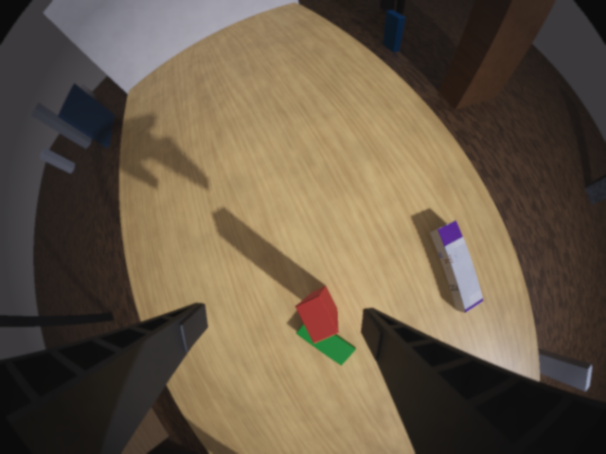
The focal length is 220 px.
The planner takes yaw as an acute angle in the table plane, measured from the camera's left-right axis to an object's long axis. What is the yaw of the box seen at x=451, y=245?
About 70 degrees
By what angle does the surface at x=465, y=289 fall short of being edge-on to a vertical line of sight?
About 89 degrees
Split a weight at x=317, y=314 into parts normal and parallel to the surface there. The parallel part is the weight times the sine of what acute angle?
About 0 degrees
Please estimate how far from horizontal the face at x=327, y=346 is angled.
About 0 degrees
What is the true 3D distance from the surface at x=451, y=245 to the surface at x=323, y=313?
About 20 centimetres
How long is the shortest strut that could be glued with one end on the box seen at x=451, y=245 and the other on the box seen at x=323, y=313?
About 16 centimetres
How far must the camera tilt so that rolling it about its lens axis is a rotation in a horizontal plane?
About 14 degrees
